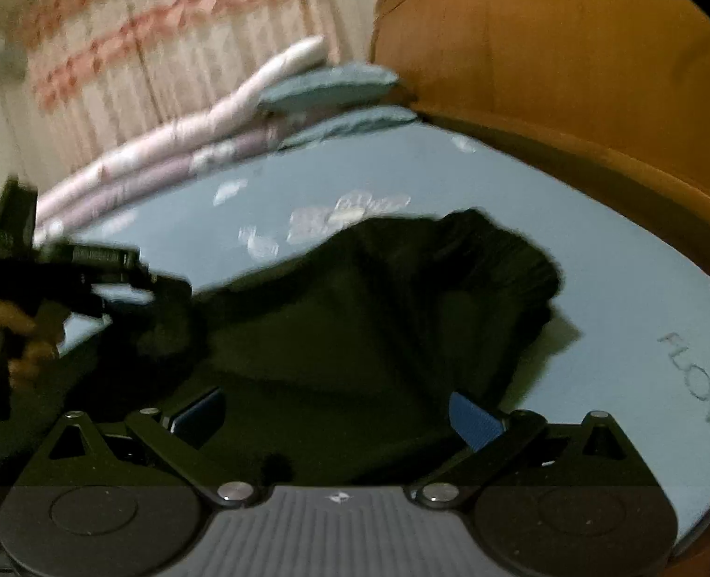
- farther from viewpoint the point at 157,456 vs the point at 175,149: the point at 175,149
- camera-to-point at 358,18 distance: 1833mm
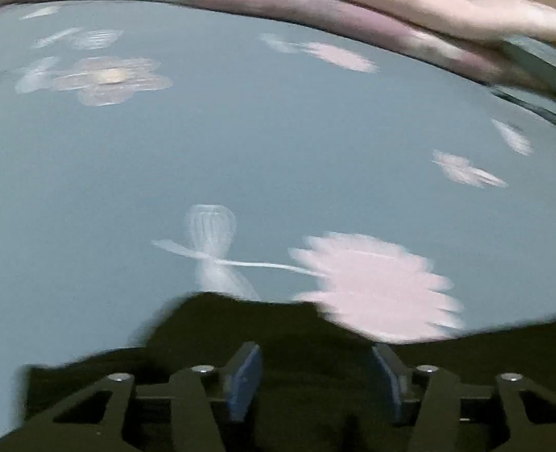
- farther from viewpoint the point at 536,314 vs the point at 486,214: the point at 486,214
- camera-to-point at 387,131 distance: 542mm
